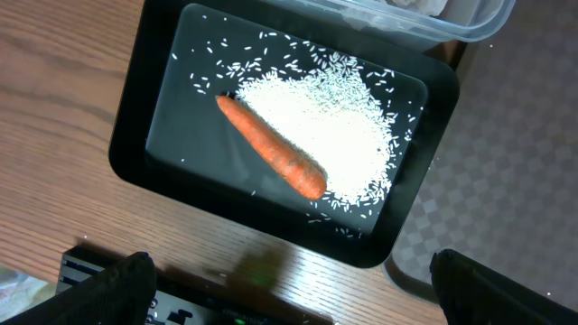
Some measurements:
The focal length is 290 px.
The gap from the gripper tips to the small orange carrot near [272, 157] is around 18 cm.
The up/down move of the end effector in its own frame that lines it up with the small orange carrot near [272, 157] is 4 cm down.
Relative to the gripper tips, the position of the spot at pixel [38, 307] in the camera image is lower.
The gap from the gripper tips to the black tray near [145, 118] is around 25 cm.
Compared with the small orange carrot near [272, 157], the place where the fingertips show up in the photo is lower.
